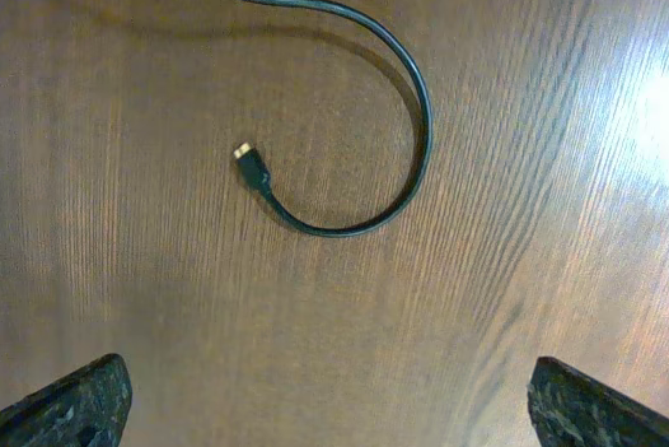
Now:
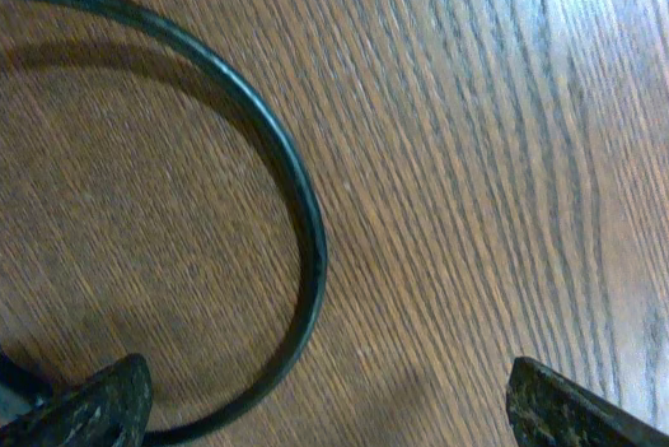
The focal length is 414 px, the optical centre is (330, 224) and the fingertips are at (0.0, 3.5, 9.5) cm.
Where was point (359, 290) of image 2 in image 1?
[414, 220]
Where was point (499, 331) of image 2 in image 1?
[456, 272]
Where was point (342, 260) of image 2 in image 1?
[417, 202]
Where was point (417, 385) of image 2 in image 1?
[411, 270]
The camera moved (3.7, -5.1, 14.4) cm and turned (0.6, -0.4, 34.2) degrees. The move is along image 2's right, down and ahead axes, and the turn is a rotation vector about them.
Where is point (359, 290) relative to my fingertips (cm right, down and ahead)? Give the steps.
Match in image 1: (414, 220)
Lens distortion: small
Corrected for the turn = (414, 220) rotated by (-0.6, 0.4, -34.2) degrees = (401, 177)
Parallax in y = 177 − 290 = -113 px
Pixels from centre = 177 − 224 = -47 px
Depth = (focal length × move down − pixels from centre × move ahead) / parallax = (414 × (-5.1) − (-47) × 14.4) / (-113) = (-2111.4 − (-676.8)) / (-113) = -1434.6 / (-113) = 12.7 cm
Right of the camera = (x − centre x) × depth / focal length = (359 − 330) × 12.7 / 414 = 0.9 cm
Down from the camera = (y − centre y) × depth / focal length = (290 − 224) × 12.7 / 414 = 2.0 cm
From the fingertips = (right, down, depth) − fingertips = (0.9, 2.0, 12.7) − (0.0, 3.5, 9.5) = (0.9, -1.5, 3.2) cm
Is that point where the fingertips would close? no
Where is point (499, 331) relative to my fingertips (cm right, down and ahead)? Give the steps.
Match in image 1: (456, 272)
Lens distortion: small
Corrected for the turn = (456, 272) rotated by (-0.6, 0.4, -34.2) degrees = (466, 196)
Parallax in y = 196 − 331 = -135 px
Pixels from centre = 196 − 224 = -28 px
Depth = (focal length × move down − pixels from centre × move ahead) / parallax = (414 × (-5.1) − (-28) × 14.4) / (-135) = (-2111.4 − (-403.2)) / (-135) = -1708.2 / (-135) = 12.7 cm
Right of the camera = (x − centre x) × depth / focal length = (499 − 330) × 12.7 / 414 = 5.2 cm
Down from the camera = (y − centre y) × depth / focal length = (331 − 224) × 12.7 / 414 = 3.3 cm
From the fingertips = (right, down, depth) − fingertips = (5.2, 3.3, 12.7) − (0.0, 3.5, 9.5) = (5.2, -0.2, 3.2) cm
Is that point where the fingertips would close? no
